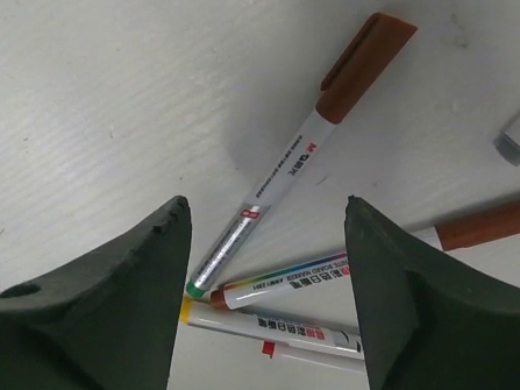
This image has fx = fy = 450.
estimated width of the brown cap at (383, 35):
1.4 cm.
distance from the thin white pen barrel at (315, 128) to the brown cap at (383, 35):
4.2 cm.
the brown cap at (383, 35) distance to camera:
14.8 cm.
